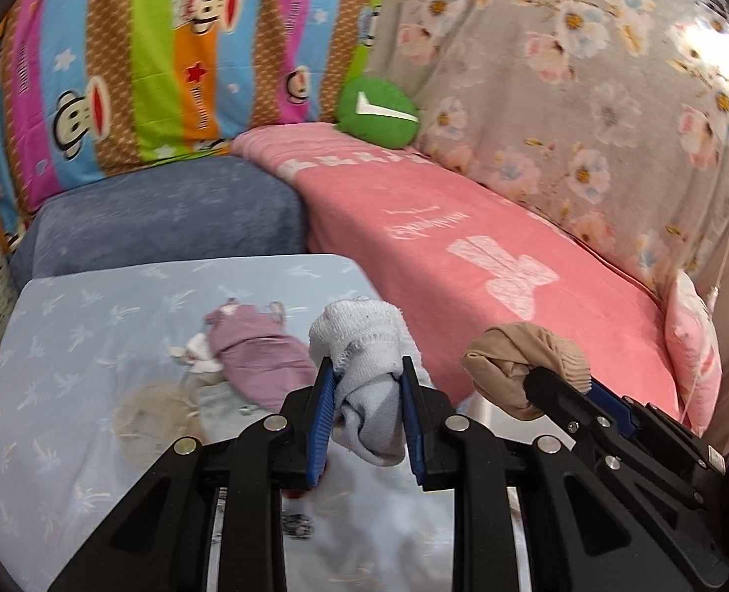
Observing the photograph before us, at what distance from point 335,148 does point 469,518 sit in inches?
40.53

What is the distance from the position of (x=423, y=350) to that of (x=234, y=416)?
410 mm

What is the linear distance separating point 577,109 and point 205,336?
3.672 ft

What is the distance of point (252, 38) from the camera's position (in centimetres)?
62.2

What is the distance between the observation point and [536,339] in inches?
5.33

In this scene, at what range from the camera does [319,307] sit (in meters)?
0.450

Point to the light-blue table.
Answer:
(65, 361)

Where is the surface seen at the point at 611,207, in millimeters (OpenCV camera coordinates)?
(803, -281, 715)

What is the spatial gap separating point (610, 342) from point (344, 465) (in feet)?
1.899

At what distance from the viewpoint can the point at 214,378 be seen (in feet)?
0.893

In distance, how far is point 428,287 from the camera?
21.28 inches

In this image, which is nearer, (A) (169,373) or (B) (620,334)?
(A) (169,373)

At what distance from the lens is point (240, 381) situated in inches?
10.08

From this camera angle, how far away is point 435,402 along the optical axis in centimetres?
9.1

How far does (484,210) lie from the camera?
807 mm

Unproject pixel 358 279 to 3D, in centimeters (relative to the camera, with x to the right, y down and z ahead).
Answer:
(-1.1, -2.8, 52.3)

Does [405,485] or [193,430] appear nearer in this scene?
[193,430]
